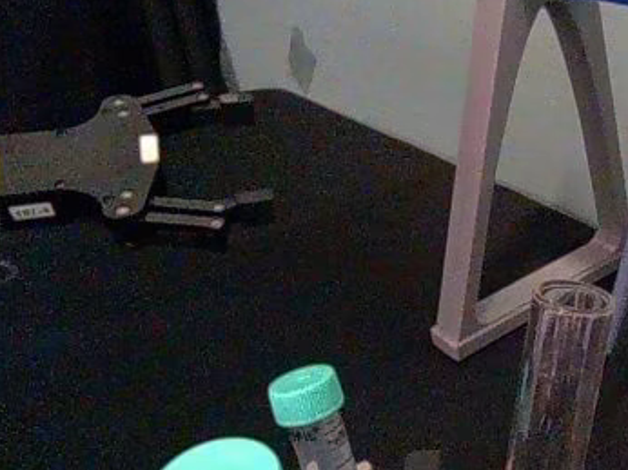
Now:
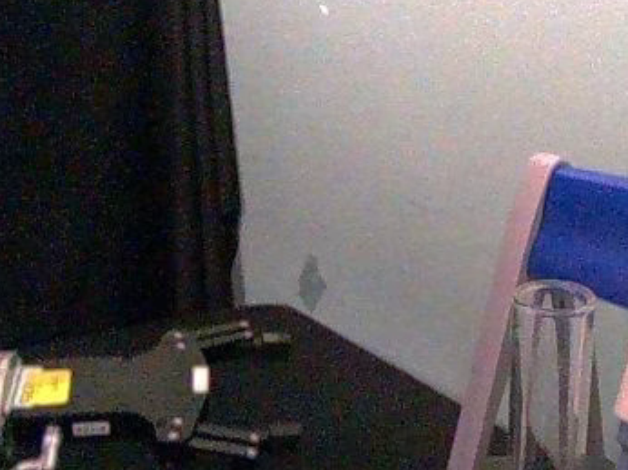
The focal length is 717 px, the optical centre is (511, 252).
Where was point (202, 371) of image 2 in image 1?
[150, 139]
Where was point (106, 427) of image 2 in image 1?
[49, 208]
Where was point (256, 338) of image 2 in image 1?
[213, 100]
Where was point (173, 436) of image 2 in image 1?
[122, 212]
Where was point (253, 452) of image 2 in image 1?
[218, 223]
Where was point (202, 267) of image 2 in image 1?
[185, 56]
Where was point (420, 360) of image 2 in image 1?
[424, 129]
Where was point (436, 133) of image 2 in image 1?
out of view
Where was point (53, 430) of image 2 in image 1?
out of view
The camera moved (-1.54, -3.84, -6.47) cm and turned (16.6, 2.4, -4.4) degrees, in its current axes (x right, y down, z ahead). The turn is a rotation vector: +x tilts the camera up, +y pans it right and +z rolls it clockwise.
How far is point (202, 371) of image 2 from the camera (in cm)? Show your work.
In image 1: (150, 139)
Lens distortion: small
With the camera's turn undone = (150, 139) rotated by (-16.6, -2.4, 4.4) degrees = (117, 319)
Shift in x = 117 - 202 = -85 px
Pixels from centre = 117 - 511 = -394 px
Depth = (focal length × move right - pixels from centre × move ahead) / shift = (717 × (-1.54) - (-394) × (-6.47)) / (-85) = (-1104.18 - 2549.18) / (-85) = -3653.36 / (-85) = 43.0 cm
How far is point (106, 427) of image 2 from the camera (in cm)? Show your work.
In image 1: (49, 208)
Lens distortion: small
With the camera's turn undone = (49, 208) rotated by (-16.6, -2.4, 4.4) degrees = (-7, 381)
Shift in x = -7 - 106 = -113 px
Pixels from centre = -7 - 511 = -518 px
Depth = (focal length × move right - pixels from centre × move ahead) / shift = (717 × (-1.54) - (-518) × (-6.47)) / (-113) = (-1104.18 - 3351.46) / (-113) = -4455.64 / (-113) = 39.4 cm
